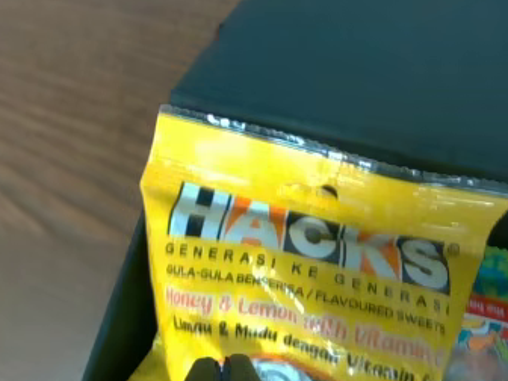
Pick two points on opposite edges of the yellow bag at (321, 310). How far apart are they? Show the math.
Physical size ≈ 9.3 cm
Endpoints: (151, 270), (452, 342)
Size in the image = √((452 - 151)² + (342 - 270)²) = 309 px
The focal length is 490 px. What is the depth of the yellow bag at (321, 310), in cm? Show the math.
Distance = focal length × physical size / size in the image = 490 × 9.3 / 309 = 14.7 cm
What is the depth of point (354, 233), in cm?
15.0
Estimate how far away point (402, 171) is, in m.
0.149
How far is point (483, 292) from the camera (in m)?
0.183
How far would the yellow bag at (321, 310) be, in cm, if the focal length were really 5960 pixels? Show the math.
Distance = focal length × physical size / size in the image = 5960 × 9.3 / 309 = 179.4 cm
